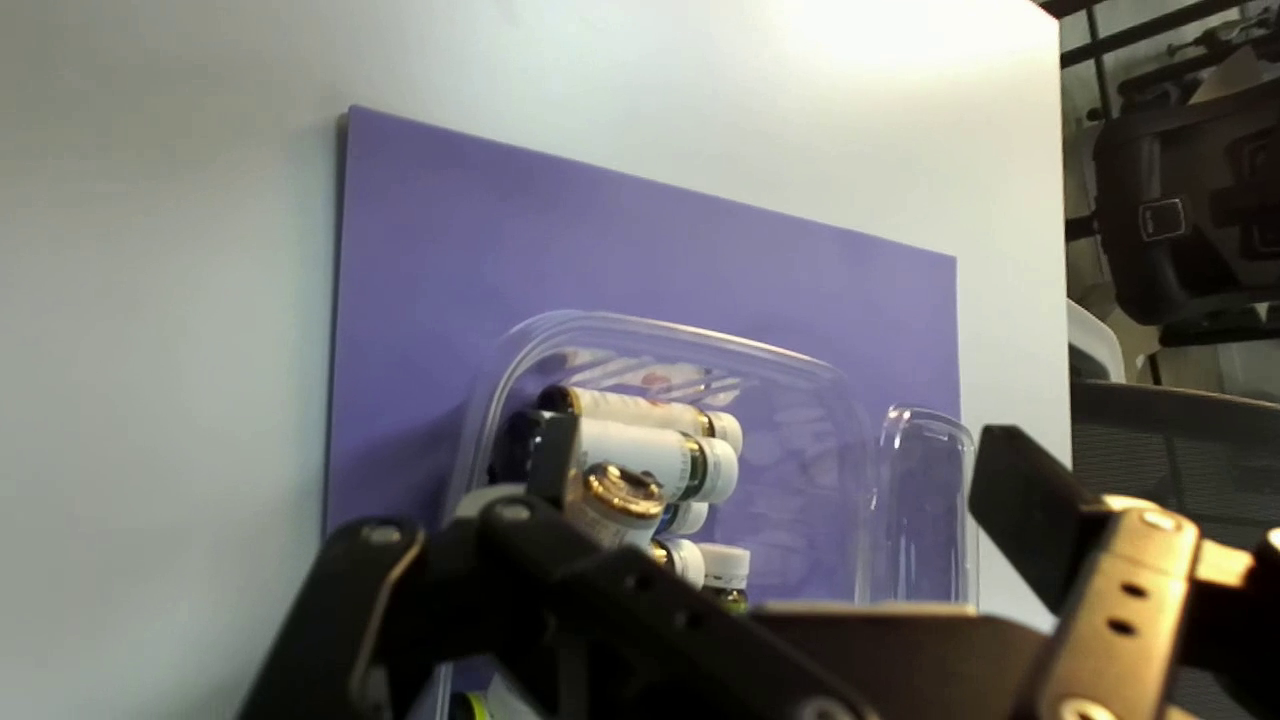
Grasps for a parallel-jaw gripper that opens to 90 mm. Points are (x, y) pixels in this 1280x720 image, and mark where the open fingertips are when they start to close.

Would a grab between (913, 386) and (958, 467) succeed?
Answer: No

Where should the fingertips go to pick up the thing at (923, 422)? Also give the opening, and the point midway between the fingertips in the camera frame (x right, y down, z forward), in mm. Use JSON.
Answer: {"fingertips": [[928, 450], [933, 402]], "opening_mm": 25, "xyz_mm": [147, 32, 374]}

